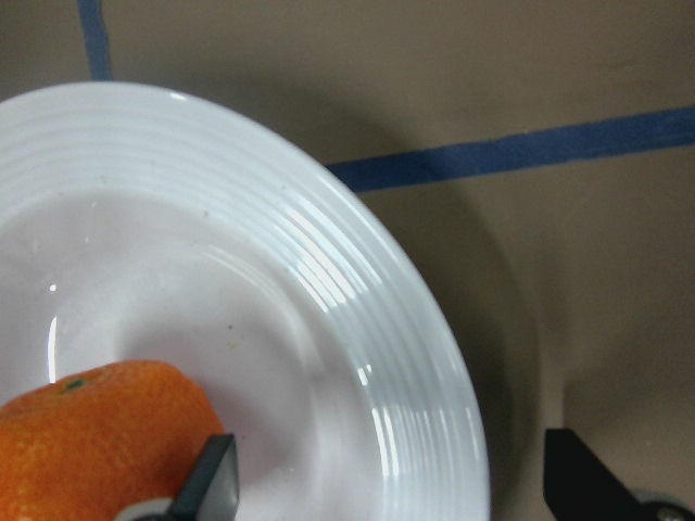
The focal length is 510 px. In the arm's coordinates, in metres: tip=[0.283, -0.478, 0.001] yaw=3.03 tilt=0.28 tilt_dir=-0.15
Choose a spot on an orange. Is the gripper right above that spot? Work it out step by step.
Orange: at (106, 439)
Going straight down, the gripper lands at: (386, 442)
Error right in the image ~ -0.062 m
Error up in the image ~ 0.017 m
Image right, in the arm's axes = (cos(yaw), sin(yaw)) = (cos(3.03), sin(3.03)) = (-0.994, 0.111)
Image up, in the arm's axes = (-sin(yaw), cos(yaw)) = (-0.111, -0.994)
Move = error right * image right + error up * image up = -0.062 * (-0.994, 0.111) + 0.017 * (-0.111, -0.994) = (0.060, -0.024) m
Goal = tip + move = (0.283, -0.478) + (0.060, -0.024) = (0.343, -0.502) m
Distance to move = sqrt(0.060**2 + (-0.024)**2) = 0.065 m
Lined up (within 0.02 m)? 0.065 >= 0.02, so no
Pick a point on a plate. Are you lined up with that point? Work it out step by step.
Plate: at (172, 233)
Going straight down, the gripper lands at: (386, 442)
Error right in the image ~ -0.062 m
Error up in the image ~ 0.068 m
Image right, in the arm's axes = (cos(yaw), sin(yaw)) = (cos(3.03), sin(3.03)) = (-0.994, 0.111)
Image up, in the arm's axes = (-sin(yaw), cos(yaw)) = (-0.111, -0.994)
Move = error right * image right + error up * image up = -0.062 * (-0.994, 0.111) + 0.068 * (-0.111, -0.994) = (0.054, -0.074) m
Goal = tip + move = (0.283, -0.478) + (0.054, -0.074) = (0.337, -0.552) m
Distance to move = sqrt(0.054**2 + (-0.074)**2) = 0.092 m
Lined up (within 0.02 m)? 0.092 >= 0.02, so no
